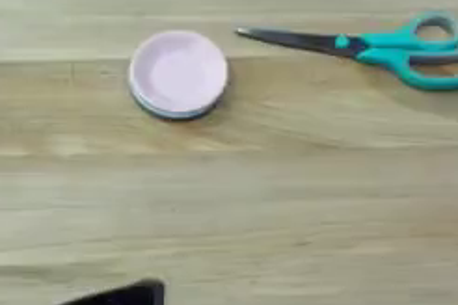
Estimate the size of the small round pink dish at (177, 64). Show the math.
Physical size ≈ 8.1 cm
Edges: (132, 59), (224, 90)
Size in the image = √((224 - 132)² + (90 - 59)²) = 97 px
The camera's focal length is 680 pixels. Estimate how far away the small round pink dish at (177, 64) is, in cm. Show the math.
Distance from the camera = focal length · physical size / size in the image = 680 · 8.1 / 97 = 56.8 cm
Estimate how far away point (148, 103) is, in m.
0.548
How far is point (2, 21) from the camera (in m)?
0.591
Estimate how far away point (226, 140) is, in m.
0.551
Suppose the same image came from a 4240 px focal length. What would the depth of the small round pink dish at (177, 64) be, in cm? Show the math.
Distance from the camera = focal length · physical size / size in the image = 4240 · 8.1 / 97 = 354.1 cm
